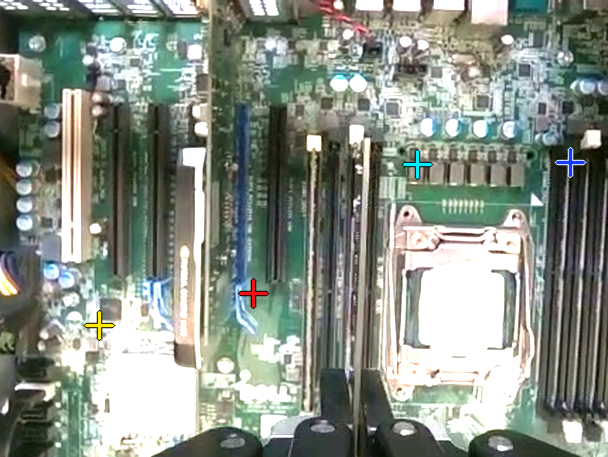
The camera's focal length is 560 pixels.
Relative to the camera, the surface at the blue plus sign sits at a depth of two hundred eighty-three millimetres.
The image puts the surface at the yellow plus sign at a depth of two hundred ninety-six millimetres.
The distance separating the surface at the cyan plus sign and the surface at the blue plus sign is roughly eighty millimetres.
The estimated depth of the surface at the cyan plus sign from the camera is two hundred seventy-nine millimetres.
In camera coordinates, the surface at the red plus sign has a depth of two hundred ninety-four millimetres.
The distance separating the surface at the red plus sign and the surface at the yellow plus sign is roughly eighty-four millimetres.
